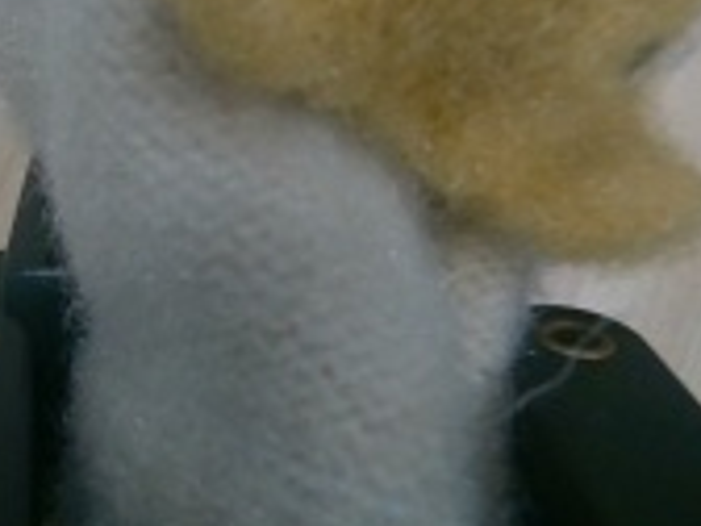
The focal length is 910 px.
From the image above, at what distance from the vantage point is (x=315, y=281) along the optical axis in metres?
0.063

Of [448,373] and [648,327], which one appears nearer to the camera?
[448,373]

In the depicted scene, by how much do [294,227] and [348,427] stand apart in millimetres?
14

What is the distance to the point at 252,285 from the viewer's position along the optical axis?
0.207 feet

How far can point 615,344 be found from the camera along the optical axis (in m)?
0.087

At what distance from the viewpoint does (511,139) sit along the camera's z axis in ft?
0.223

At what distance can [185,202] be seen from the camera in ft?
0.207

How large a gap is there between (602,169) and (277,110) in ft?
0.078

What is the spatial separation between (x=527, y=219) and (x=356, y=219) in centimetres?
1.3

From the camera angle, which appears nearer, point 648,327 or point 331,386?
point 331,386

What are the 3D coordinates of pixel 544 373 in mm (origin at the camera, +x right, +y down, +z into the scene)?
(15, 9, 81)

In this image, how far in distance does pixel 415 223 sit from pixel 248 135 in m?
0.014

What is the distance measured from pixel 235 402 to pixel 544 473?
0.080 feet

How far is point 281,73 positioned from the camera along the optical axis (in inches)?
2.45

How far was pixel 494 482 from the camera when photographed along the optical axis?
7.3 centimetres

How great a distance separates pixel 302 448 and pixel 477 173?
0.023 meters

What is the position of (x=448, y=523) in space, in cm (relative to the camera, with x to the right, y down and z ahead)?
(0.6, 1.8, 6.8)

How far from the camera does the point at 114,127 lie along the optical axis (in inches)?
2.54

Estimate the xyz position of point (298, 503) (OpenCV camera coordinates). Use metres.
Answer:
(-0.004, 0.017, 0.065)

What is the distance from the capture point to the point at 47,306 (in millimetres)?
83
